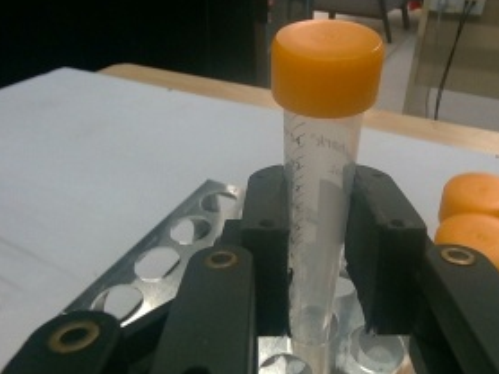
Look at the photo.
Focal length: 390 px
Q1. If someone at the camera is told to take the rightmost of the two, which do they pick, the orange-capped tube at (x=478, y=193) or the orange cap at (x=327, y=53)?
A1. the orange-capped tube

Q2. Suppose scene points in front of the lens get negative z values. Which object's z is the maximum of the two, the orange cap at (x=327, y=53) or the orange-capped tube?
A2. the orange cap

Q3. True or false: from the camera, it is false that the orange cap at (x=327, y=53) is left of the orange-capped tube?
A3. false

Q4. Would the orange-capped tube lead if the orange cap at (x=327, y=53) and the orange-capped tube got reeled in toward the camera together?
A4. no

